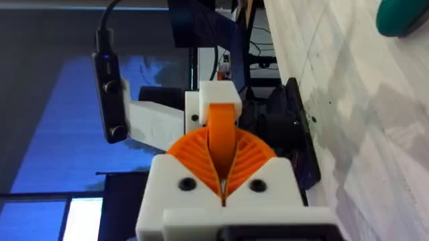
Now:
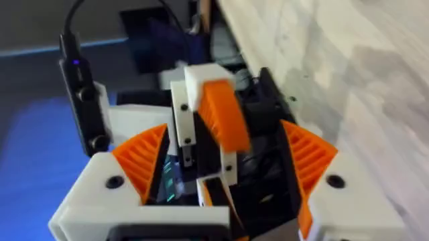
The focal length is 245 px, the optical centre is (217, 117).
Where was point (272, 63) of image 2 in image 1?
[301, 76]
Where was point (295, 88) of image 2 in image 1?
[317, 109]
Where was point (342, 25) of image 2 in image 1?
[373, 63]
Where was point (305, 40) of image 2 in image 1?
[336, 65]
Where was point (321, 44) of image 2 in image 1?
[350, 74]
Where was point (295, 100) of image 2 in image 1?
[315, 121]
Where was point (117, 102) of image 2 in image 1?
[139, 98]
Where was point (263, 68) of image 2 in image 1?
[291, 79]
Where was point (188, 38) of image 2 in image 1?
[226, 25]
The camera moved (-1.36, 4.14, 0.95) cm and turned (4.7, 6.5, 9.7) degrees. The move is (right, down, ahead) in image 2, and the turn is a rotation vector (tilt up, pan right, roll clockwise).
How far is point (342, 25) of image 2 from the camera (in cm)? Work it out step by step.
Same point in image 1: (373, 63)
Lens distortion: small
With the camera's turn undone = (373, 63) rotated by (-4.7, -6.5, -9.7) degrees = (326, 65)
Shift in y = 65 - 25 = 40 px
Pixels from centre = 65 - 117 = -52 px
Depth = (focal length * move down - pixels from centre * move ahead) / shift = (245 * 4.14 - (-52) * 0.95) / 40 = (1014.3 - (-49.4)) / 40 = 1063.7 / 40 = 26.6 cm
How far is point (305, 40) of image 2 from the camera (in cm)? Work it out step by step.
Same point in image 1: (336, 65)
Lens distortion: small
With the camera's turn undone = (336, 65) rotated by (-4.7, -6.5, -9.7) degrees = (294, 72)
Shift in y = 72 - 40 = 32 px
Pixels from centre = 72 - 117 = -45 px
Depth = (focal length * move down - pixels from centre * move ahead) / shift = (245 * 4.14 - (-45) * 0.95) / 32 = (1014.3 - (-42.75)) / 32 = 1057.05 / 32 = 33.0 cm
